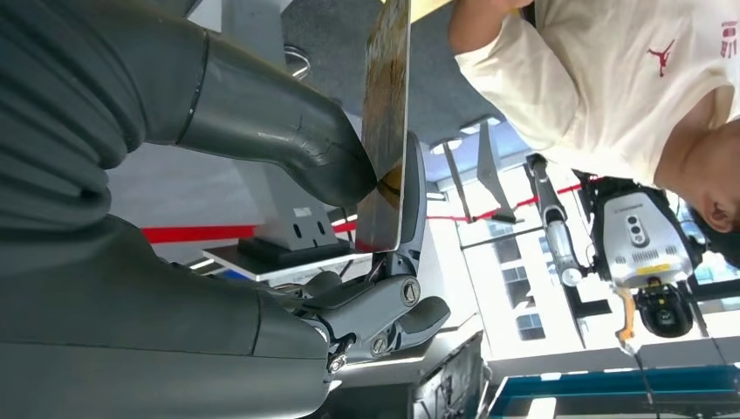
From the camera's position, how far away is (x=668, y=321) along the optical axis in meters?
1.641

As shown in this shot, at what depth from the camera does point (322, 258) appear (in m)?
1.181

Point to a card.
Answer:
(387, 131)
